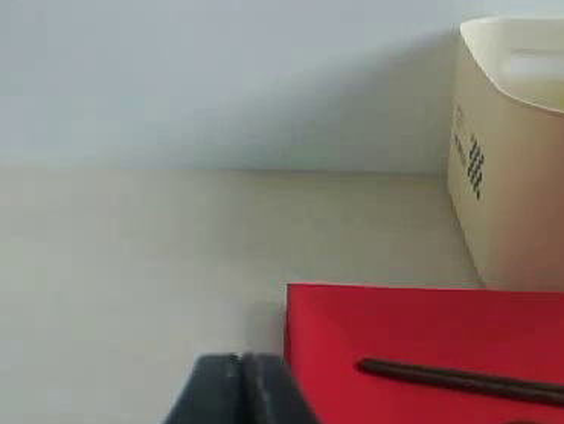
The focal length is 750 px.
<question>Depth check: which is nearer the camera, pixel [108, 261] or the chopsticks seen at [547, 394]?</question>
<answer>The chopsticks seen at [547, 394]</answer>
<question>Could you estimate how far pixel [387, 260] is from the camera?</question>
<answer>About 56.2 centimeters</answer>
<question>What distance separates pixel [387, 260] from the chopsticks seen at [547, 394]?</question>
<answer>About 17.0 centimeters</answer>
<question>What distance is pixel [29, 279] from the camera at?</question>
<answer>About 51.9 centimeters</answer>
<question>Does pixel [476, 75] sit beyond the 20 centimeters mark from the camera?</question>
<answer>Yes</answer>
